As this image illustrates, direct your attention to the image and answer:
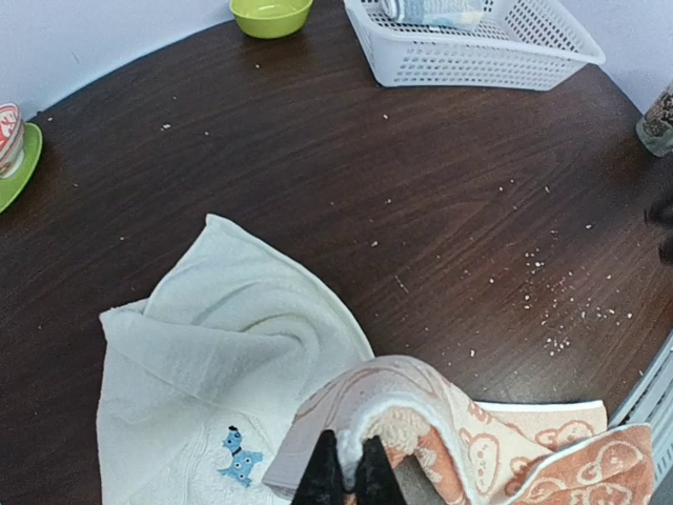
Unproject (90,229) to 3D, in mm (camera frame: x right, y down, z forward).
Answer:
(-262, -34, 299)

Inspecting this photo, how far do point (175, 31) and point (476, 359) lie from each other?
58.6 cm

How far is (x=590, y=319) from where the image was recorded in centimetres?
31.0

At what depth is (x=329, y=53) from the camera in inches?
16.12

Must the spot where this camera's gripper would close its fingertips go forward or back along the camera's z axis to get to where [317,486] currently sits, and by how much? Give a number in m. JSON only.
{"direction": "back", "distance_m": 0.028}

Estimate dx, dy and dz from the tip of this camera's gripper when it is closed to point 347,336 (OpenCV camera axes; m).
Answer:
(0.001, 0.004, 0.178)

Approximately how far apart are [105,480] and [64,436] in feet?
0.22

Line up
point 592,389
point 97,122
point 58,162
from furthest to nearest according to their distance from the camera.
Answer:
point 97,122
point 58,162
point 592,389

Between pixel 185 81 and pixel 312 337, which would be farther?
pixel 185 81

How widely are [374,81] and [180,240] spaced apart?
0.29m

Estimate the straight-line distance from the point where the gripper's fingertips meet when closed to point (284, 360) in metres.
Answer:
0.18

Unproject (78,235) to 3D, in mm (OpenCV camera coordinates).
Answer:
(-278, -29, 296)

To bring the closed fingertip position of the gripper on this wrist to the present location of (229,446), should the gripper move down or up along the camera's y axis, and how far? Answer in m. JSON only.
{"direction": "down", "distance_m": 0.088}

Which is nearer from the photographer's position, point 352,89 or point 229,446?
point 229,446

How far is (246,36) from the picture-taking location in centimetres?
41.7

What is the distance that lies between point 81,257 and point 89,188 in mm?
82

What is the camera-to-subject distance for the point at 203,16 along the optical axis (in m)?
0.42

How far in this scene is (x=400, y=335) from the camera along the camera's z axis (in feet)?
0.95

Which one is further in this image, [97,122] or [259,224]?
[97,122]

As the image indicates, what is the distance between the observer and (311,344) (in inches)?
10.66

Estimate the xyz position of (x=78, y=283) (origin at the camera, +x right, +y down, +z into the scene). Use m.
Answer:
(-0.262, 0.020, 0.279)

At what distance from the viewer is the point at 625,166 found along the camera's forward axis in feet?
1.31

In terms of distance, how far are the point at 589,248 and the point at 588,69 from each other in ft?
1.32

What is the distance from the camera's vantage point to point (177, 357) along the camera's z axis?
23.8cm

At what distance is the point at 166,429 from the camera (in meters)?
0.23

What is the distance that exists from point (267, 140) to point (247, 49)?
173 mm

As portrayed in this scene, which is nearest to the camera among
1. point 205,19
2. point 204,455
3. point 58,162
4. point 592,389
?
point 204,455
